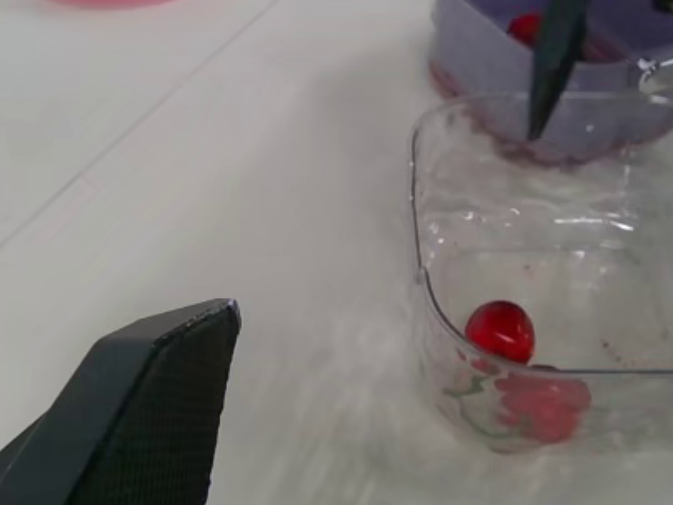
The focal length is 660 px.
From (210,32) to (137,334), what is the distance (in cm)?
43.3

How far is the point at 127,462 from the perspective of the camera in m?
0.065

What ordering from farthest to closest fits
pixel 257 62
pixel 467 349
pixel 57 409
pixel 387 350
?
pixel 257 62 → pixel 387 350 → pixel 467 349 → pixel 57 409

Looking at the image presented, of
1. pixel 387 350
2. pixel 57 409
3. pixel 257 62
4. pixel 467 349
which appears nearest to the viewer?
pixel 57 409

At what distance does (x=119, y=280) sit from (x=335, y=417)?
0.125 m

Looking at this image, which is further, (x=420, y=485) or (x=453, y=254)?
(x=453, y=254)

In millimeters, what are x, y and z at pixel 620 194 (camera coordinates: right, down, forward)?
(159, -32, 355)

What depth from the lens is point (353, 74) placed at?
436 millimetres

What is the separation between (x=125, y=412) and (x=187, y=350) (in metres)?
0.016

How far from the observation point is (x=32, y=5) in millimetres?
505

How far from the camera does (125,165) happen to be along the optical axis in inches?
14.72

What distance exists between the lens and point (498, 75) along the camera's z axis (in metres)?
0.354

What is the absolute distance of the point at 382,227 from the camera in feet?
1.099

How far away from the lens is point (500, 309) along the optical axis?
27.8 centimetres

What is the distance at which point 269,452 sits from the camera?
0.253 m

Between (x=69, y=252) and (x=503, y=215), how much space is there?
0.717 feet

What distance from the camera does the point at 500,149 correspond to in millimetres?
375

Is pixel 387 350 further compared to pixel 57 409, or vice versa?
pixel 387 350

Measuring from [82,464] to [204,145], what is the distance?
0.339 meters

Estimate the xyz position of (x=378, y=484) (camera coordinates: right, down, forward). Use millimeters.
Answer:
(16, 88, 243)

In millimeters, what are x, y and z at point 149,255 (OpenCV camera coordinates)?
(-90, 2, 326)

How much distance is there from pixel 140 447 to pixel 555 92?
0.239m

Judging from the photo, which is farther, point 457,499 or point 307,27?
point 307,27
